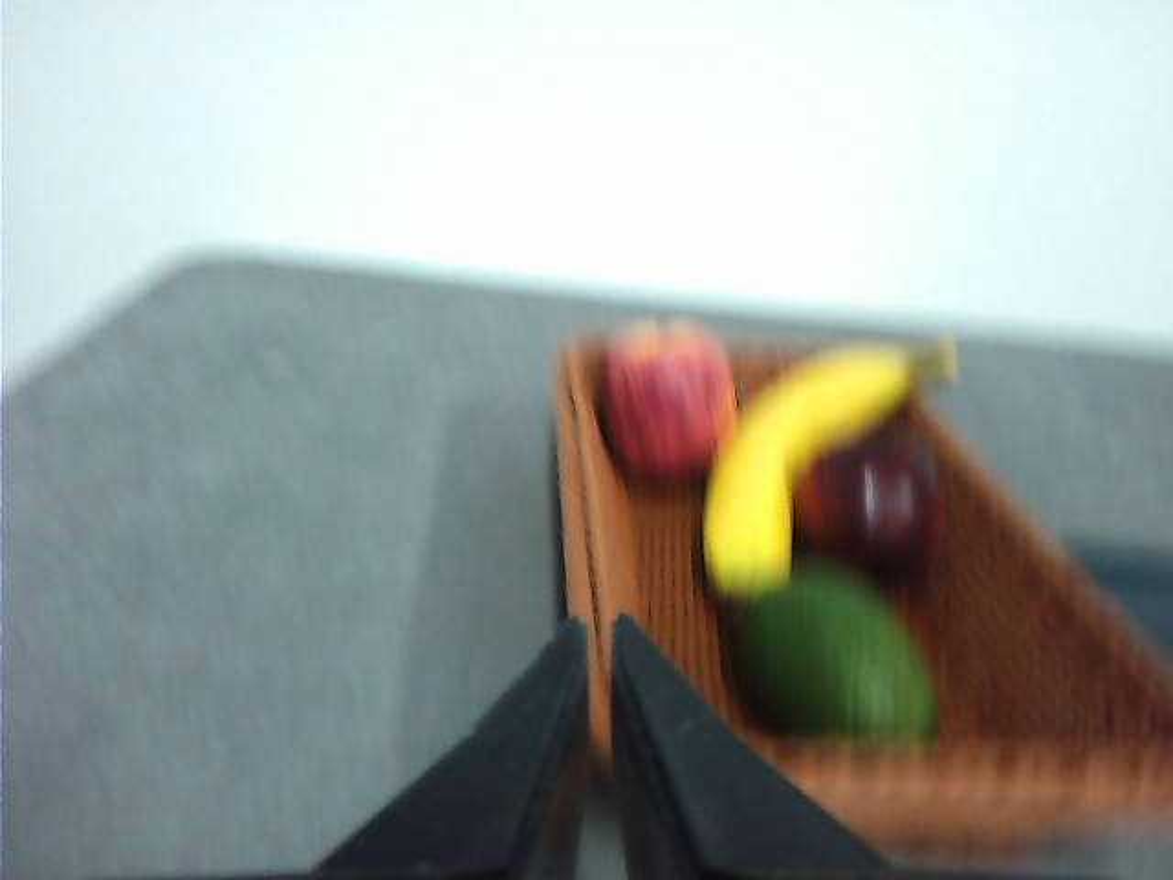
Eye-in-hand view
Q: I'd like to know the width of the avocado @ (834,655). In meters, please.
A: approx. 0.062 m
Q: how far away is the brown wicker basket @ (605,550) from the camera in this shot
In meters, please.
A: approx. 0.312 m
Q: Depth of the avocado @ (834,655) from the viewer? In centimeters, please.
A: approx. 29.1 cm
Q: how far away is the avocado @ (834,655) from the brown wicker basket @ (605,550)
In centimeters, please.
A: approx. 8.9 cm
